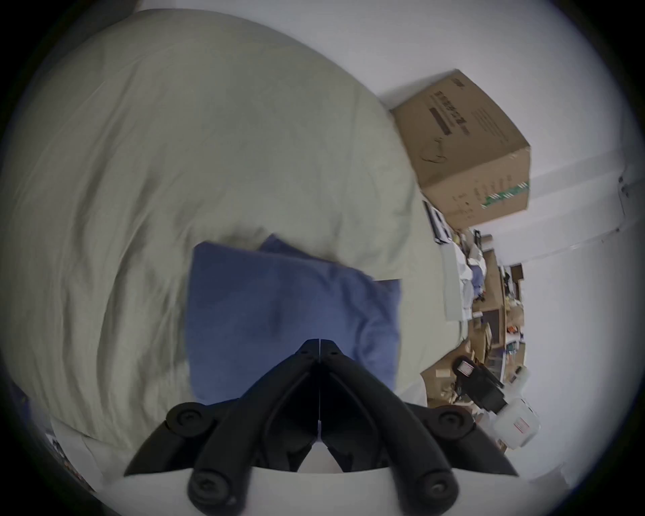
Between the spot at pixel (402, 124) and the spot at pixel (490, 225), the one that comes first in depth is the spot at pixel (402, 124).
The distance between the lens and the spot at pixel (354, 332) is twenty-three centimetres.
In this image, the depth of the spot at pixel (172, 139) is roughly fifteen centimetres.
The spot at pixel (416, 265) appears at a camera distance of forty-four centimetres.
